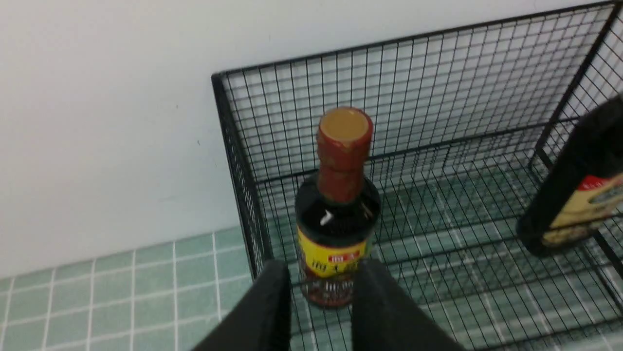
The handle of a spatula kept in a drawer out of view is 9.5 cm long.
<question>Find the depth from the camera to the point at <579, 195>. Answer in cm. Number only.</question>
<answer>38</answer>
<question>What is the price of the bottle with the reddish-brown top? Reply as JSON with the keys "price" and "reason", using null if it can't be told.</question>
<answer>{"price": null, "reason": "The photo doesn't show what the bottle costs."}</answer>
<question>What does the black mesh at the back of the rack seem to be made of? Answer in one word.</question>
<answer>Metal</answer>
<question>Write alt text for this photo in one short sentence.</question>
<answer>Two dark bottles with yellow on their labels sit in a black wire rack against a pale wall.</answer>
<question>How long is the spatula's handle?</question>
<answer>9.5 cm</answer>
